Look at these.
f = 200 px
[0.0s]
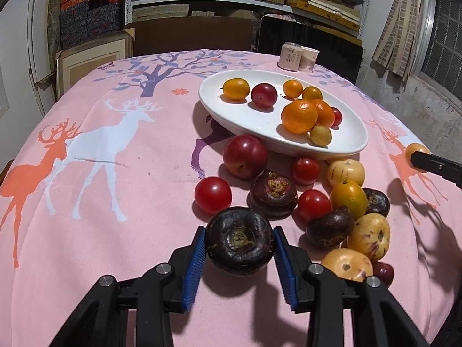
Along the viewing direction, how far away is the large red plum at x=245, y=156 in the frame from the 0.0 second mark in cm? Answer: About 16.7 cm.
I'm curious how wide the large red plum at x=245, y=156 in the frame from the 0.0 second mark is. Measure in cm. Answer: About 4.0 cm.
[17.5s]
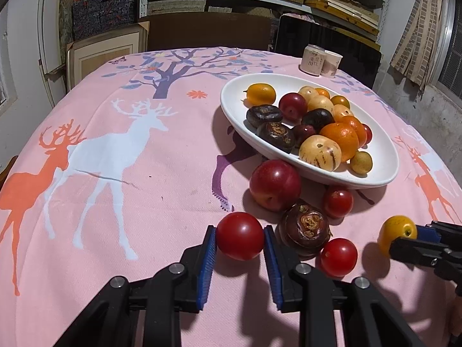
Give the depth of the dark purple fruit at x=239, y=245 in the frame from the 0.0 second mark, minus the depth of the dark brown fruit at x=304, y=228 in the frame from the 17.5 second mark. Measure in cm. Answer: -3.0 cm.
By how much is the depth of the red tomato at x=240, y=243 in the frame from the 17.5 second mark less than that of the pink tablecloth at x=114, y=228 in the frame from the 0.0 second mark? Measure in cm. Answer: 2.4 cm.
